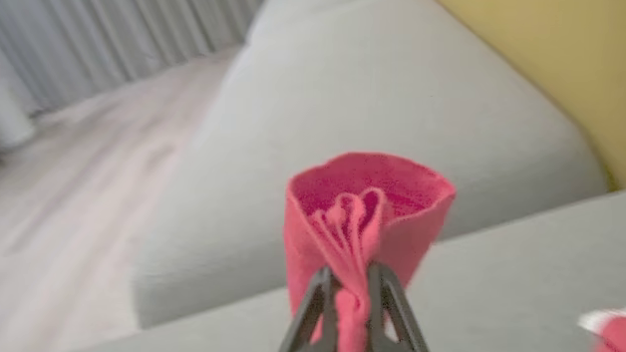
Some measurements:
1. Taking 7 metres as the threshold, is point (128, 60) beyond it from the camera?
No
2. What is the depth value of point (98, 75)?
~3.657 metres
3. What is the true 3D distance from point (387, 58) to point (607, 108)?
~0.388 metres
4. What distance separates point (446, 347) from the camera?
~0.260 metres
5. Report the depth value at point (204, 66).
~3.222 metres
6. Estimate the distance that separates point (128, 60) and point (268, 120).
~3.207 metres
